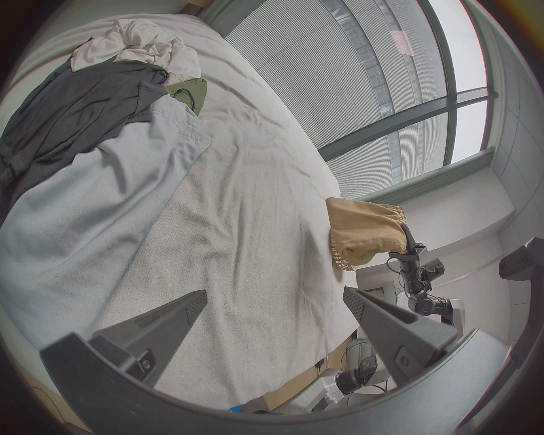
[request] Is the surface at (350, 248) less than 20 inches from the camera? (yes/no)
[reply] Yes
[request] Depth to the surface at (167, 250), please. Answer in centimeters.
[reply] 16 centimeters
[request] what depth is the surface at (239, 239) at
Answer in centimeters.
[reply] 27 centimeters
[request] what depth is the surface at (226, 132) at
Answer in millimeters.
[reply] 318 millimeters
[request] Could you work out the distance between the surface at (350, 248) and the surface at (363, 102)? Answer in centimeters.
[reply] 141 centimeters
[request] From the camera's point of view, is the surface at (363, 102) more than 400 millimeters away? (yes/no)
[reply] Yes
